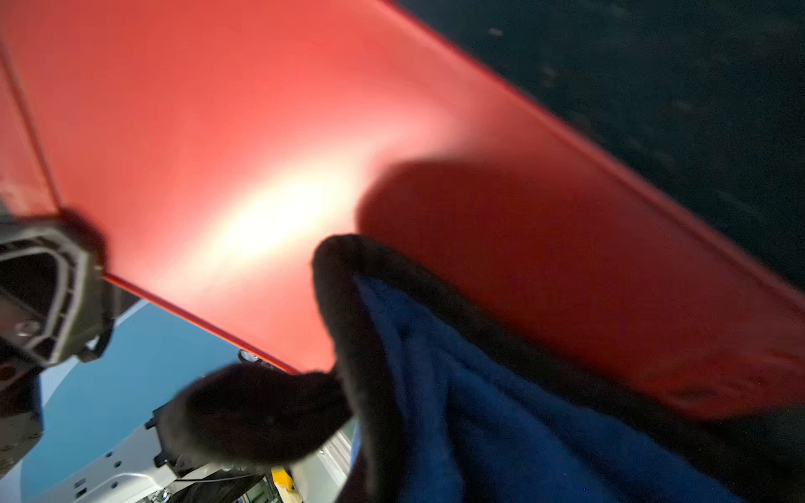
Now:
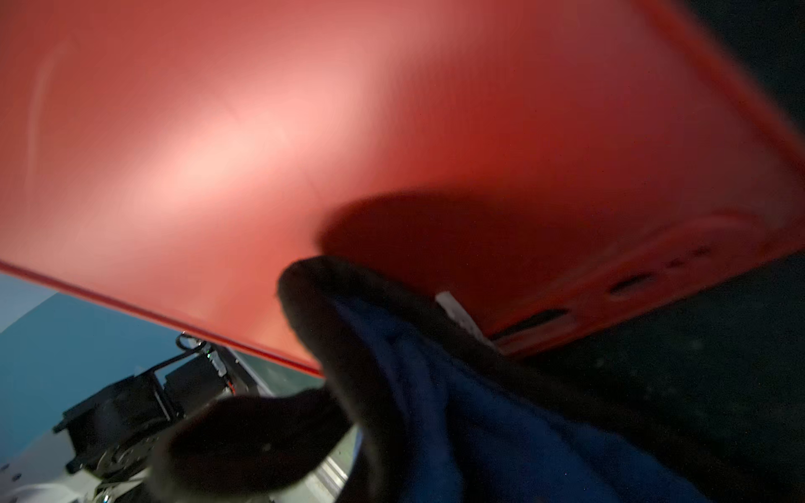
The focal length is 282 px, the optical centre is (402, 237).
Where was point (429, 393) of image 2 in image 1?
moved
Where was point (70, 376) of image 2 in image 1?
[155, 373]
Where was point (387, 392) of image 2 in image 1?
on the gripper
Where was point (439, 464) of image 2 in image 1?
on the gripper
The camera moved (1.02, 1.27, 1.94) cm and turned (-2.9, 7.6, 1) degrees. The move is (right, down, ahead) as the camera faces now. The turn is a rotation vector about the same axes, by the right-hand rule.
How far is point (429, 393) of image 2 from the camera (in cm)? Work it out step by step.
In image 1: it moved, so can't triangulate
Depth by eye: about 7.2 cm
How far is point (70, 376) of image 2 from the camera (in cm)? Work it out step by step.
In image 1: (155, 373)
Lens distortion: small, but non-square pixels can throw off triangulation
Depth by eye: about 49.8 cm
